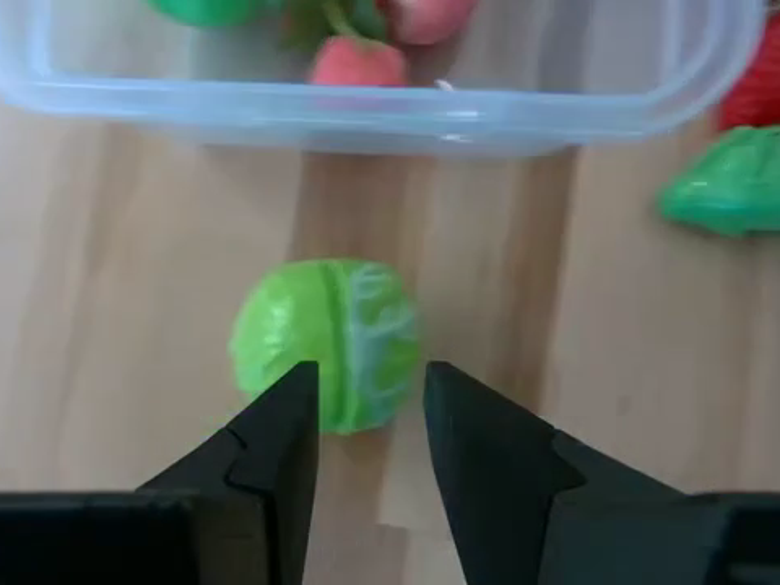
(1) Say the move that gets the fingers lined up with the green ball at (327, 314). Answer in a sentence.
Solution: I'd say 0.012 meters left and 0.005 meters up.
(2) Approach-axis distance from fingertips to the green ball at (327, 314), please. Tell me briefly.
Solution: Around 0.030 meters to go.
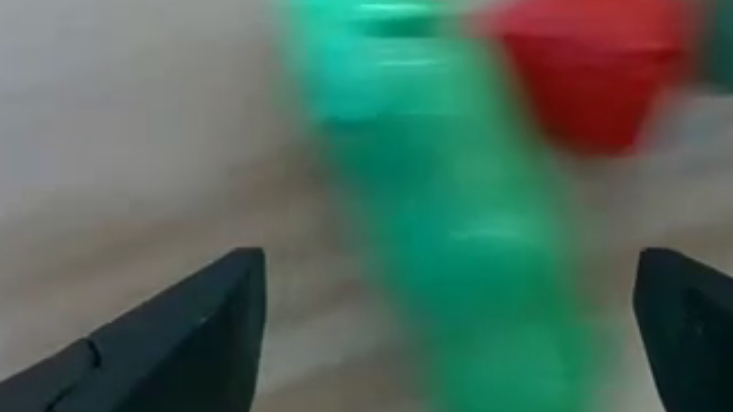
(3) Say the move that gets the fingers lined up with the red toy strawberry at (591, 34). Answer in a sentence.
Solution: I'd say 0.019 meters right and 0.036 meters up.
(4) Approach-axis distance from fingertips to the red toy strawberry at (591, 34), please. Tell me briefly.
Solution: Around 0.013 meters to go.
